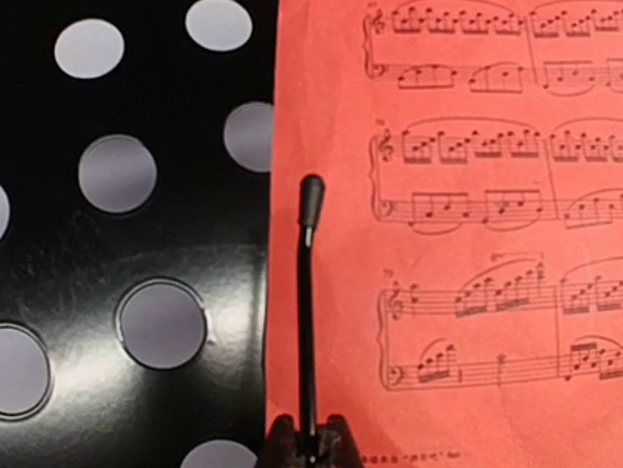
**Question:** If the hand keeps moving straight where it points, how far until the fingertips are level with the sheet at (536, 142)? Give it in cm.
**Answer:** Around 6.6 centimeters

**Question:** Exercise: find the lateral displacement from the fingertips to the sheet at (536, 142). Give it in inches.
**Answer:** 2.6 inches to the right

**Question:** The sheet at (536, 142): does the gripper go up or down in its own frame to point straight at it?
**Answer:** Up

